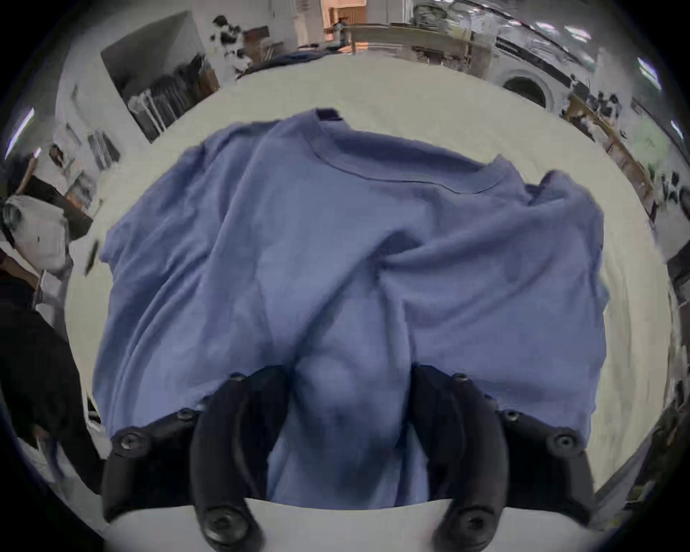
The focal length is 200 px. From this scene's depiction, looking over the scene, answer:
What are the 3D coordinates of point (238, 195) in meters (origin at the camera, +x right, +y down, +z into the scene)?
(-0.097, -0.074, 0.162)

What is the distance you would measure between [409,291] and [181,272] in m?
0.181

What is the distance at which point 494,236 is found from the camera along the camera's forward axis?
14.6cm

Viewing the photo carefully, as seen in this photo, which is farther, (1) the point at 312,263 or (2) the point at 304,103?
(2) the point at 304,103

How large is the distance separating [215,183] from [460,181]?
0.676 ft

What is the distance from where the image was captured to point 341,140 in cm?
14.2

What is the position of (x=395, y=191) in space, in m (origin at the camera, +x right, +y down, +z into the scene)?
(0.045, -0.076, 0.169)

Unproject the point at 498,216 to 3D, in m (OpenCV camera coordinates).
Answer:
(0.130, -0.051, 0.138)

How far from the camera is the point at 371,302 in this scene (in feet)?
0.474

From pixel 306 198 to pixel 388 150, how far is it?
81 millimetres

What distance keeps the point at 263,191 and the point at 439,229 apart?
0.159 meters

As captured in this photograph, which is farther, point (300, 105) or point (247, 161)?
point (300, 105)

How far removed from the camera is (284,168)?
0.555 ft

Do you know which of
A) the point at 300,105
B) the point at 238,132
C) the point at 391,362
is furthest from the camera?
the point at 300,105

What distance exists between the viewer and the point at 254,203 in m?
0.165

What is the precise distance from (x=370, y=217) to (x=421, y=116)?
18.2cm

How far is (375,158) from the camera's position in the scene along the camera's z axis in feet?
0.471

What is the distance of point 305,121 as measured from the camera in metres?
0.149

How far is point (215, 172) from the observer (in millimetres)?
146

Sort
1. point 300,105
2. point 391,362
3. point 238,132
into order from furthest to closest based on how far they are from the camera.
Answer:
point 300,105
point 238,132
point 391,362

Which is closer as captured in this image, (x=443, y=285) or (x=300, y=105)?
(x=443, y=285)

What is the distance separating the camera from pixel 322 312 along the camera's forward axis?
5.47 inches

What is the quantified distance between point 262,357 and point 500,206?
0.217m
